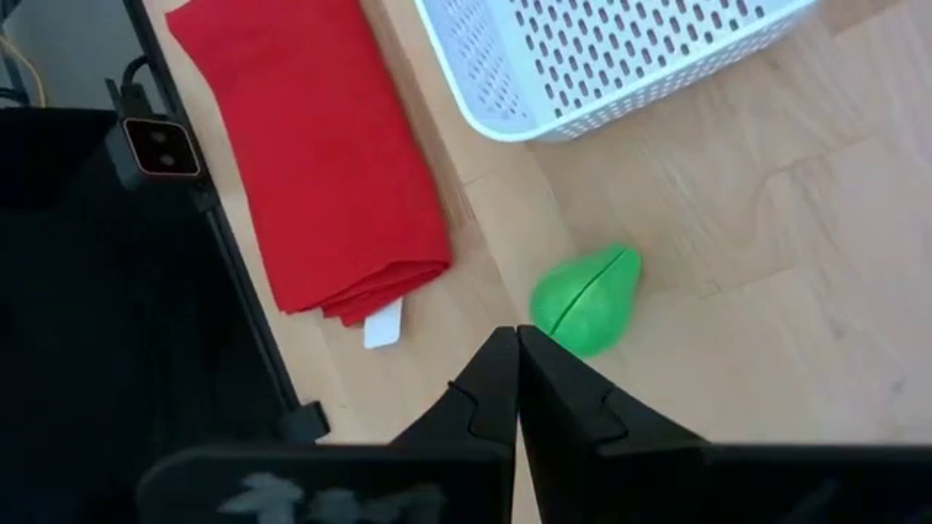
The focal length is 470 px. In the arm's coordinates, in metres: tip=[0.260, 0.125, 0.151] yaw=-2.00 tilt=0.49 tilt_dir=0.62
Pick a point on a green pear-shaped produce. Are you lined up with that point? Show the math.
Green pear-shaped produce: pixel (584, 291)
Spot straight below the gripper: (603, 271)
Gap right in the picture ≈ -0.007 m
Gap up in the picture ≈ -0.009 m
Picture right, in the arm's axes = (cos(yaw), sin(yaw)) = (cos(-2.00), sin(-2.00)) = (-0.416, -0.909)
Picture up, in the arm's axes = (-sin(yaw), cos(yaw)) = (0.909, -0.416)
Move = gap right × picture right + gap up × picture up = -0.007 × (-0.416, -0.909) + (-0.009) × (0.909, -0.416) = (-0.005, 0.010) m
Goal = tip + move = (0.260, 0.125) + (-0.005, 0.010) = (0.255, 0.135) m
Distance to move = √((-0.005)² + 0.010²) = 0.011 m
Lined up (within 0.02 m)? 0.011 < 0.02, so yes
